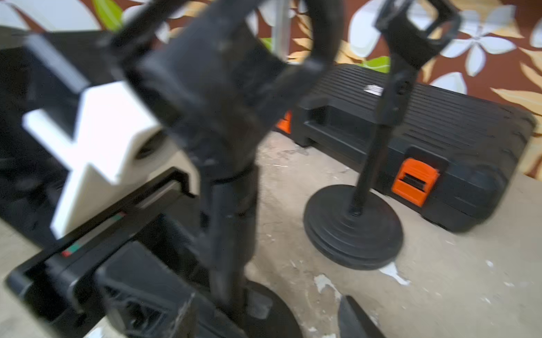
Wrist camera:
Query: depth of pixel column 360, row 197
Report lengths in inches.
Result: Close to 10 inches.
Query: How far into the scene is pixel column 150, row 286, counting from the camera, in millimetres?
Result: 103 millimetres.
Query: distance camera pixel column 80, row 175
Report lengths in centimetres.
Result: About 9 centimetres from the camera.
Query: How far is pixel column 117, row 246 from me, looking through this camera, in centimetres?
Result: Estimated at 11 centimetres.
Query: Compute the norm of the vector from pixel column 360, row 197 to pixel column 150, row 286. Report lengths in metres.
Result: About 0.21 metres apart.
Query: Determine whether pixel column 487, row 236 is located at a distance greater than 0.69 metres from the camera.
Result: No
